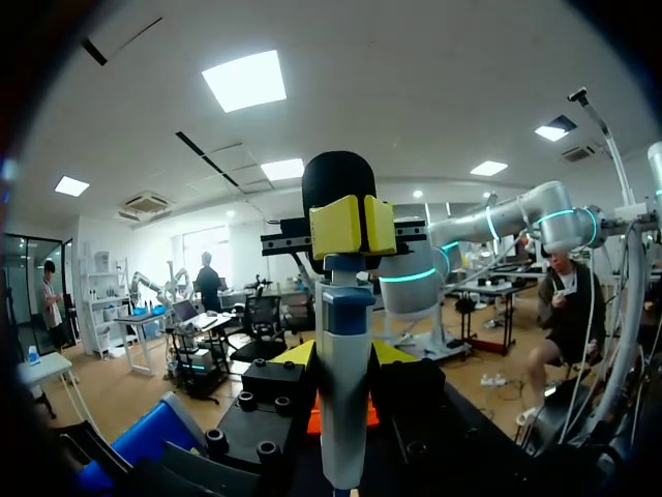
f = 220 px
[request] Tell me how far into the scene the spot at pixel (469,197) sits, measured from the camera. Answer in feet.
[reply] 16.7
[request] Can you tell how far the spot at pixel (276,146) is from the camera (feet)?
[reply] 7.7
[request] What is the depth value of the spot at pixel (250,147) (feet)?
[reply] 7.3
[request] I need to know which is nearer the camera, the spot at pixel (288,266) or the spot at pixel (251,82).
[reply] spot at pixel (251,82)
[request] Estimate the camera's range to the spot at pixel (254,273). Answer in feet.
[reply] 16.6
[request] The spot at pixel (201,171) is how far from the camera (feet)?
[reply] 7.9
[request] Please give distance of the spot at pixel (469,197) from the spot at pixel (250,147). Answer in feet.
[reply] 17.7
